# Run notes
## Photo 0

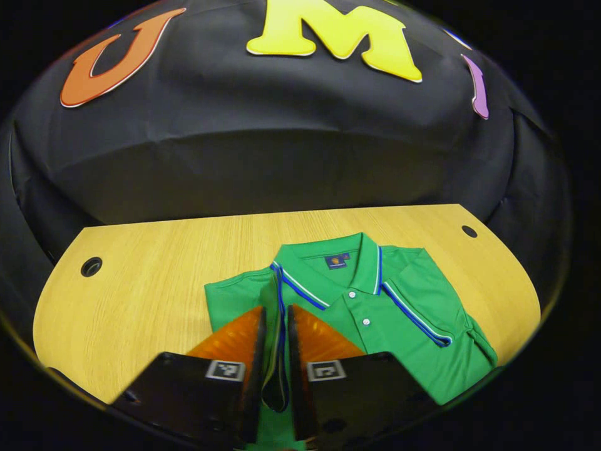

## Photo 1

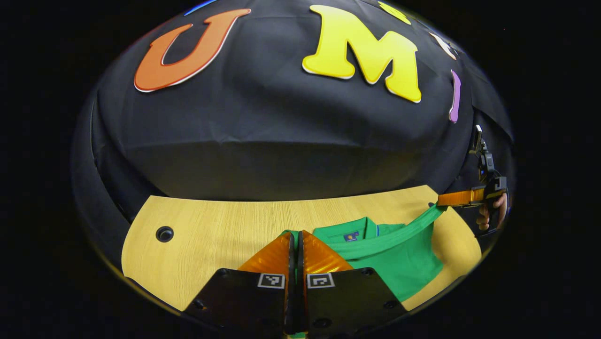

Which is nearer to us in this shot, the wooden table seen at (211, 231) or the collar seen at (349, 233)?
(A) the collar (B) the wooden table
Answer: (B)
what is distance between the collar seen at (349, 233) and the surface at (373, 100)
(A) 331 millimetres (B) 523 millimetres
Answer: (A)
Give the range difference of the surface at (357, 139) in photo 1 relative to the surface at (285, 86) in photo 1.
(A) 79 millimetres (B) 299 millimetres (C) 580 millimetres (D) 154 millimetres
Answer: (A)
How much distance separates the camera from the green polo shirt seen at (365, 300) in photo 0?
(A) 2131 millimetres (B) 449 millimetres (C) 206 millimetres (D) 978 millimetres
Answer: (C)
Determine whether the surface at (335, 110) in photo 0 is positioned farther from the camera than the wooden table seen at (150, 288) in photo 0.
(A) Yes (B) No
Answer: (A)
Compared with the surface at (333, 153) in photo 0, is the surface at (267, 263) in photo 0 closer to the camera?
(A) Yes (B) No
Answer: (A)
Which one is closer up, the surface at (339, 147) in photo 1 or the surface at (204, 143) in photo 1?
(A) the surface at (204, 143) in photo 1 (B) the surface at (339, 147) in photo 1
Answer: (A)
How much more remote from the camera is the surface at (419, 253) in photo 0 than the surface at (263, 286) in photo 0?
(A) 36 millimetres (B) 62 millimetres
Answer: (B)
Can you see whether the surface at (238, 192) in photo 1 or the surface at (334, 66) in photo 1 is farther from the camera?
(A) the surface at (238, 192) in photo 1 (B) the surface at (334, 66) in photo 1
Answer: (A)
